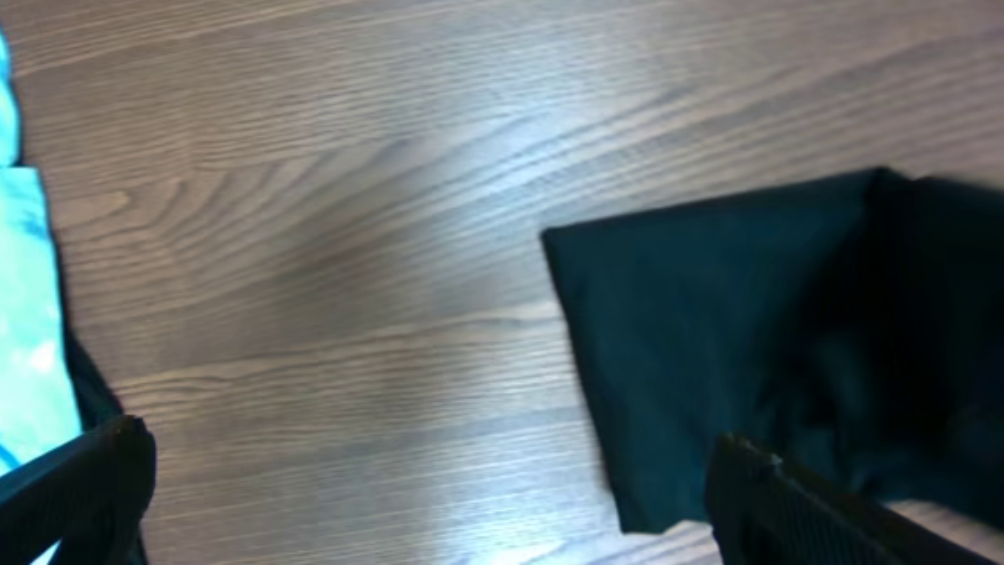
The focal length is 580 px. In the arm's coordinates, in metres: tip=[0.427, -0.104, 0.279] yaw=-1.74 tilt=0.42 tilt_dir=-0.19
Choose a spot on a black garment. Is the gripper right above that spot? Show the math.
Black garment: at (783, 312)
Going straight down, the gripper lands at: (429, 279)
Offset right in the picture ≈ 0.233 m
Offset up in the picture ≈ -0.019 m
Picture right, in the arm's axes = (cos(yaw), sin(yaw)) = (cos(-1.74), sin(-1.74)) = (-0.168, -0.986)
Picture up, in the arm's axes = (-sin(yaw), cos(yaw)) = (0.986, -0.168)
Move = offset right · picture right + offset up · picture up = 0.233 · (-0.168, -0.986) + (-0.019) · (0.986, -0.168) = (-0.058, -0.227) m
Target = tip + move = (0.427, -0.104) + (-0.058, -0.227) = (0.369, -0.331) m
Length of the move = √((-0.058)² + (-0.227)²) = 0.234 m
Lined up (within 0.02 m)? 0.234 ≥ 0.02, so no
